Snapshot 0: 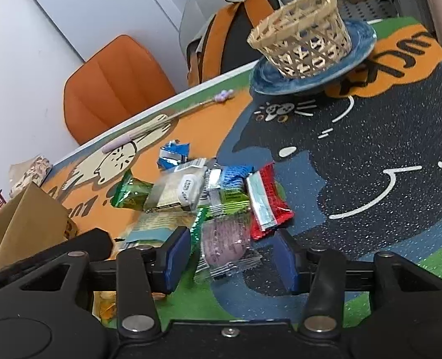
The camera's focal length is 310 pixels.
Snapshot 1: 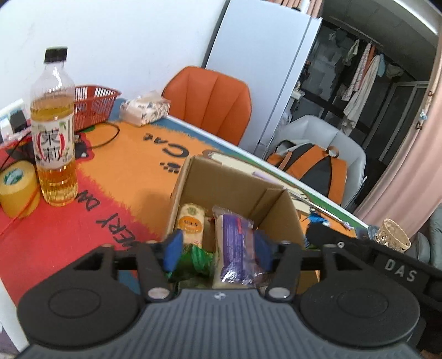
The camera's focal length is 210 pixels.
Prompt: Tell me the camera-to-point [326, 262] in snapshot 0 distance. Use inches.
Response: Estimated at 3.4 inches.

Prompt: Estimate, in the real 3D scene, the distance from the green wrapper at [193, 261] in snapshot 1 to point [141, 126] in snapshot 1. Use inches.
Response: About 18.0 inches, straight-line.

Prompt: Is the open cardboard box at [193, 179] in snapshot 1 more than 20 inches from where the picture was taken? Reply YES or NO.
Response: NO

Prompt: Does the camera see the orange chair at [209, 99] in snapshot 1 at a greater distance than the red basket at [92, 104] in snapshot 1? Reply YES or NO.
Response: YES

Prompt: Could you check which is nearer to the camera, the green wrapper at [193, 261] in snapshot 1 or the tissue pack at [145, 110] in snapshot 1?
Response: Going with the green wrapper.

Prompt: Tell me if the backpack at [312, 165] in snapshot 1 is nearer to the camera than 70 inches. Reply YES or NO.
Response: YES

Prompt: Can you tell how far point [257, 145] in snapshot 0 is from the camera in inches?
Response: Maybe 12.6 inches.

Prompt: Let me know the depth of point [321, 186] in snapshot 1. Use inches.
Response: It's 29.9 inches away.

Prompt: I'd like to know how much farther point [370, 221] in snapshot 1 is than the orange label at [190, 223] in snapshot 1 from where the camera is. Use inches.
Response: About 46.7 inches further away.

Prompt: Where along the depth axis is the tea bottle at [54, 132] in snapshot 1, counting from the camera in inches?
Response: About 7.2 inches.

